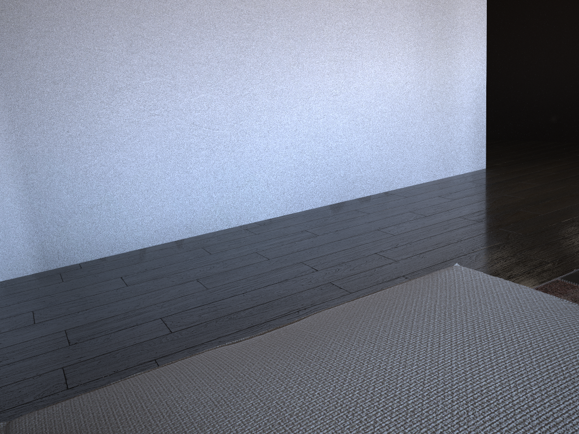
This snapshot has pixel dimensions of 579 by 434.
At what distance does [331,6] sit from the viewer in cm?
319

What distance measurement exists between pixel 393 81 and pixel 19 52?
7.65ft

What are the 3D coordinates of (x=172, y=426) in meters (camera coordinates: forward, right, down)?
(0.68, -0.16, 0.28)

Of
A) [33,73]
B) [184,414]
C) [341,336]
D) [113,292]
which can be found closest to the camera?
[184,414]

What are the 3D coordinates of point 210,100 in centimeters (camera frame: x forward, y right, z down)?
(291, -46, -70)

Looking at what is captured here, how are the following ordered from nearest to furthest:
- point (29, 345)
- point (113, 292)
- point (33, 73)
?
point (29, 345) < point (113, 292) < point (33, 73)

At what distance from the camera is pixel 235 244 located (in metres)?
2.76

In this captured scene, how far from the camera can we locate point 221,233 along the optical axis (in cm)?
301

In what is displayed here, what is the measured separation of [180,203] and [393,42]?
1.85 meters

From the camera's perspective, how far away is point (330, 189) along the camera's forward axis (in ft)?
11.3

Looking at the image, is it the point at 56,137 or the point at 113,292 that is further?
the point at 56,137

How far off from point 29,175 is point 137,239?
641mm

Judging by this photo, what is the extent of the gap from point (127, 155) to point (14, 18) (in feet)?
2.67

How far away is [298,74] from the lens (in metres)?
3.16

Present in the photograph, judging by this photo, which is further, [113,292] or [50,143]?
[50,143]

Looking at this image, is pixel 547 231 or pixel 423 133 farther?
pixel 423 133

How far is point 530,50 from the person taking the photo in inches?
205

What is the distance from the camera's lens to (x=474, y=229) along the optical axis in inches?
103

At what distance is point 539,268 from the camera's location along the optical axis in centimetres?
205

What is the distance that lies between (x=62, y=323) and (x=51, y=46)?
1381 millimetres

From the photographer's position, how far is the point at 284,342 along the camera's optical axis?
89 centimetres

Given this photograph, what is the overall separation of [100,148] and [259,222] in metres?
1.04

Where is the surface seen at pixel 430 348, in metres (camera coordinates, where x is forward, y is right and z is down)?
(0.77, 0.22, 0.20)
